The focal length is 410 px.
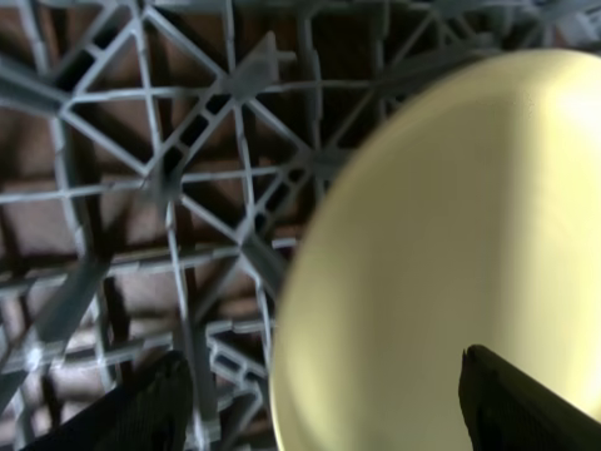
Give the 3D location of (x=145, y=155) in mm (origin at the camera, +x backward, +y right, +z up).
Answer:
(-190, -71, 32)

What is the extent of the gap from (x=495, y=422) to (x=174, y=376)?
0.07 m

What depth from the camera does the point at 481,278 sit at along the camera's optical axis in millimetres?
164

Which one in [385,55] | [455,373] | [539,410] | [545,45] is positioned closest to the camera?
[539,410]

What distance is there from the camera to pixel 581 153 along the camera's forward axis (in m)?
0.16

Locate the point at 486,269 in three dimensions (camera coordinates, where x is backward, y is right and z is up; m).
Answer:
(-0.164, 0.077, -0.018)

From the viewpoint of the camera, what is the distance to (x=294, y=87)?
20.0cm

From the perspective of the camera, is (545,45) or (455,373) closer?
(455,373)

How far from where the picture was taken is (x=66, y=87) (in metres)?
0.18

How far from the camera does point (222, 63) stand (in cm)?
19.2

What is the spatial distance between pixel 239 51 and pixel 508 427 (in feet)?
0.60

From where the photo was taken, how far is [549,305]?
0.18 meters

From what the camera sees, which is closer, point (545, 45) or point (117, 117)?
point (117, 117)

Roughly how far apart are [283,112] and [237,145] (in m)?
0.03

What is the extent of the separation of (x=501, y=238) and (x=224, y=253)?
4.95 inches

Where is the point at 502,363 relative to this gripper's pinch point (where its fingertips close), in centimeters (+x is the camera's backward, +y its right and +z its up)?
(1.6, 3.7, 0.6)

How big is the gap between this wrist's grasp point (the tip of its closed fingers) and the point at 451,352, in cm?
9.3

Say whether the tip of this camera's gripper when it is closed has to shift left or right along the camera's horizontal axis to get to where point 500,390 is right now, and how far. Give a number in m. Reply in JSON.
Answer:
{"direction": "right", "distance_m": 0.033}

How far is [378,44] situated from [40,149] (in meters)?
0.17

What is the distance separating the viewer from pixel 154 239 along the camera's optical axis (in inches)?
7.83

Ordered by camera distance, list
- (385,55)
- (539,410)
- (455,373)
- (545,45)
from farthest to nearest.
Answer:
(545,45) → (385,55) → (455,373) → (539,410)

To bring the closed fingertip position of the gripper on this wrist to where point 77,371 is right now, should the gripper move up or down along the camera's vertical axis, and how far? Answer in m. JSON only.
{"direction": "down", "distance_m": 0.036}

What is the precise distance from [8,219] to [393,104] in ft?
0.62

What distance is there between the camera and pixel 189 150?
0.19 m

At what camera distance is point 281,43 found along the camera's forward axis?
0.20 metres

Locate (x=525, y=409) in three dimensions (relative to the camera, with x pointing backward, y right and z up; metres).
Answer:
(-0.063, 0.036, -0.029)
